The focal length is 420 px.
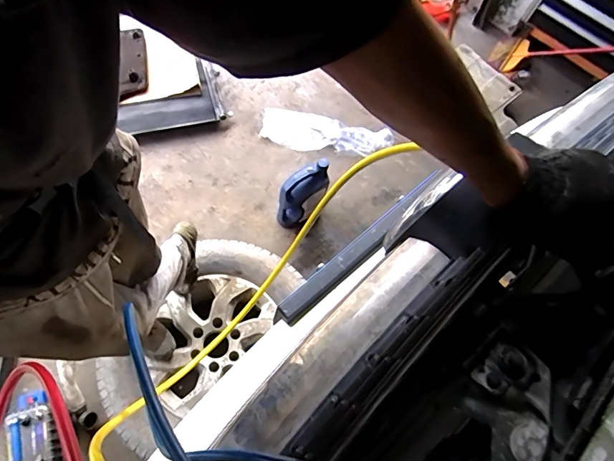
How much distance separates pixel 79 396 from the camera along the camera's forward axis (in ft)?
3.799

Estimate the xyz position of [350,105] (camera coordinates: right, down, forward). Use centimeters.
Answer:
(17.8, -52.6, 179.0)

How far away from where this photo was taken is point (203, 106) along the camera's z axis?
1.656 metres

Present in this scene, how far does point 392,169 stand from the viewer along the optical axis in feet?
5.712

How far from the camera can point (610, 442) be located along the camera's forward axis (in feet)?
1.148

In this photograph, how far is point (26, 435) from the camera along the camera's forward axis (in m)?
1.004

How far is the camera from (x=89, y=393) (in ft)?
3.926

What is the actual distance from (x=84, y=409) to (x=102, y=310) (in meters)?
0.773

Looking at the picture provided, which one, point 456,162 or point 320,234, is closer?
point 456,162

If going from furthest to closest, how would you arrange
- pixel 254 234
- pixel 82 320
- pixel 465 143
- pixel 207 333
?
pixel 254 234 → pixel 207 333 → pixel 82 320 → pixel 465 143

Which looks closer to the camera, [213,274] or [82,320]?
[82,320]

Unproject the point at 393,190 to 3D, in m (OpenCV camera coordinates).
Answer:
(0.344, -0.161, 1.724)

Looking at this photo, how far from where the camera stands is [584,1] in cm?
167.2

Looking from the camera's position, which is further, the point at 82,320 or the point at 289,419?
the point at 82,320

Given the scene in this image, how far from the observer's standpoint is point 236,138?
1.651m

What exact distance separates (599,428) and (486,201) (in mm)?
203

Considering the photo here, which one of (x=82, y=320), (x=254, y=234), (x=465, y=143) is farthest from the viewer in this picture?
(x=254, y=234)

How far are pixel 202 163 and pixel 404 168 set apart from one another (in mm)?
803

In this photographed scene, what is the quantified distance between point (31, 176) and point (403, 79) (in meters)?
0.265

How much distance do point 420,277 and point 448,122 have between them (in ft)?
0.570

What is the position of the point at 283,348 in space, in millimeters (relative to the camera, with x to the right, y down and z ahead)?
(-71, 338, 1187)

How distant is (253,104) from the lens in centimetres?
173.4

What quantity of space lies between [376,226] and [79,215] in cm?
46.5
